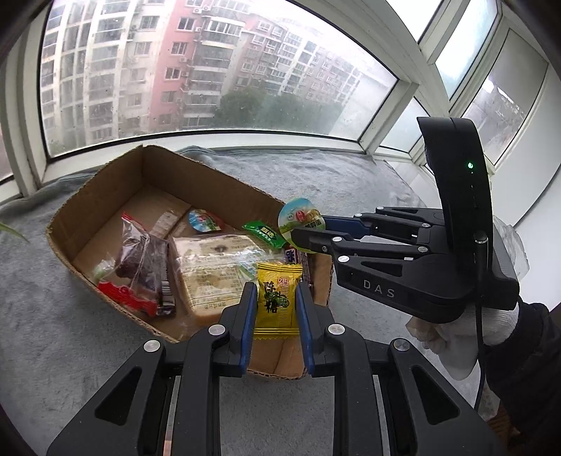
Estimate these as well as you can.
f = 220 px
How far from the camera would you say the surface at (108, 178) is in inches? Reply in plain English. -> The camera is 7.0 in from the surface at (108, 178).
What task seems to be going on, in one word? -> Picking
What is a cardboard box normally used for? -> It is used for storing or carrying things.
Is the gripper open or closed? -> The gripper is closed on a small yellow packet.
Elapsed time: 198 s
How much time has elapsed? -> 198 seconds
